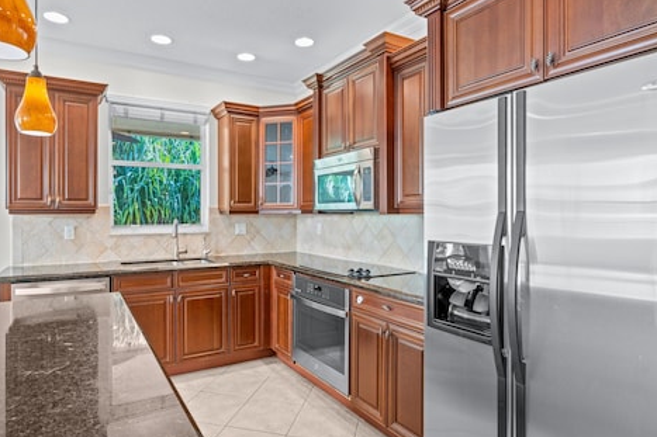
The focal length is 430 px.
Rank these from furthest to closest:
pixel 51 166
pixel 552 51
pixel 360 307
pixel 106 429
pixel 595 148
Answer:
pixel 51 166
pixel 360 307
pixel 552 51
pixel 595 148
pixel 106 429

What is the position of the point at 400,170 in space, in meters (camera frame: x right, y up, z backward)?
(0.47, 0.32, -2.94)

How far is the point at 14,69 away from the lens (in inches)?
136

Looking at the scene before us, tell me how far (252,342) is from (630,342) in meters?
3.17

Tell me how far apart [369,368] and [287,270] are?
1.23 m

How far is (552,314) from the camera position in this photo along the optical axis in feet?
4.91

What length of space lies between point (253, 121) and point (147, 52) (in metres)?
1.15

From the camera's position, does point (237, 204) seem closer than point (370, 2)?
No

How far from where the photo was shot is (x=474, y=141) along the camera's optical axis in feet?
5.88

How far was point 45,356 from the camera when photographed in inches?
47.3

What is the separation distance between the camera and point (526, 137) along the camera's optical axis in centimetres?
160

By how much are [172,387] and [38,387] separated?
1.02 feet

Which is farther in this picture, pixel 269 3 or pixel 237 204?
pixel 237 204

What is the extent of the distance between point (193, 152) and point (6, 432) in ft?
12.6

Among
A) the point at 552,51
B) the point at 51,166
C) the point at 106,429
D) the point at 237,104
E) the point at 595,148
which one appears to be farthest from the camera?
the point at 237,104

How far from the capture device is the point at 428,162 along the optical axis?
201 centimetres

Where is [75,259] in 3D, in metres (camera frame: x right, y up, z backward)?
(-2.26, -0.36, -3.69)

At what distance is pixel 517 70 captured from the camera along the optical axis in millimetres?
1811

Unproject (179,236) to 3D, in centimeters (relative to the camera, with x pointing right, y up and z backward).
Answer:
(-150, -18, -422)

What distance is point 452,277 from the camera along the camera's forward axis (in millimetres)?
1888

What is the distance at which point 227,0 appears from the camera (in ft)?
9.61

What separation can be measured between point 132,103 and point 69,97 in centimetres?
66

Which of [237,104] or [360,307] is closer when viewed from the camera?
[360,307]
